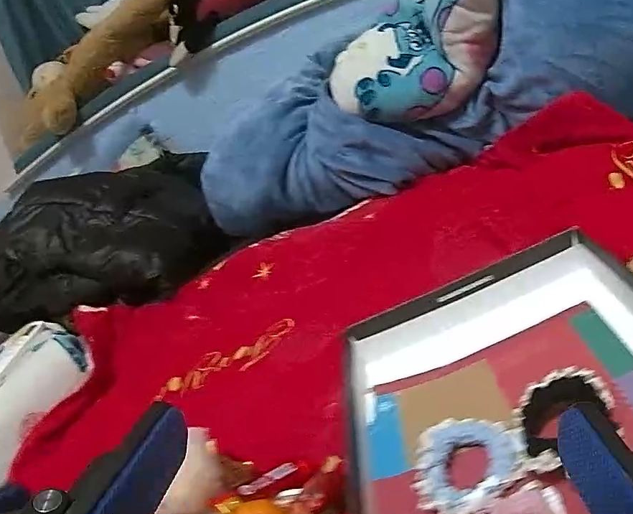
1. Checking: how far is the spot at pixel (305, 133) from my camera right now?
Roughly 0.731 m.
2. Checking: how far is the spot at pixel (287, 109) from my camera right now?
Roughly 0.752 m.
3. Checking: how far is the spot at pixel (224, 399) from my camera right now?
Roughly 0.421 m.
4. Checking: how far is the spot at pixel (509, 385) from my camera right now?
Roughly 0.260 m.
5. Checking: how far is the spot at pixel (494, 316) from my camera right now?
Roughly 0.324 m.
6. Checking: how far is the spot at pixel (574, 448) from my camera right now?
Roughly 0.090 m.
